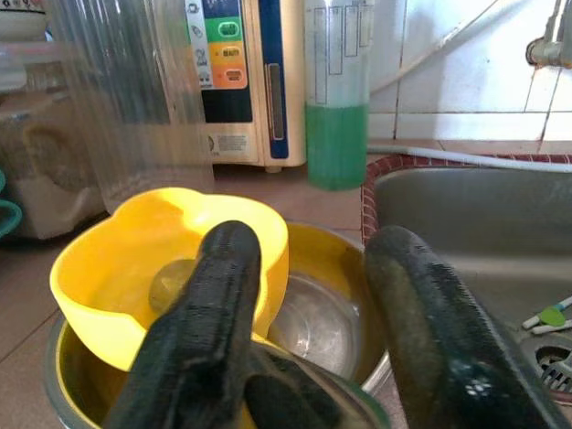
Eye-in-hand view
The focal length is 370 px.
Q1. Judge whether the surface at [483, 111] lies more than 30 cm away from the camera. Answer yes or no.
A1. yes

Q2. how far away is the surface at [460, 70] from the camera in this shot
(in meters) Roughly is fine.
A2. 0.46 m

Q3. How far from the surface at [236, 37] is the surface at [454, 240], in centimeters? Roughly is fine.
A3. 35 cm

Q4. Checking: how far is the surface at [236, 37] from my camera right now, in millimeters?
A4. 322 mm

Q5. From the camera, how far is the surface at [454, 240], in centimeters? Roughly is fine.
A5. 46 cm

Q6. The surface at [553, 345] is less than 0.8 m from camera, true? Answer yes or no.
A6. yes

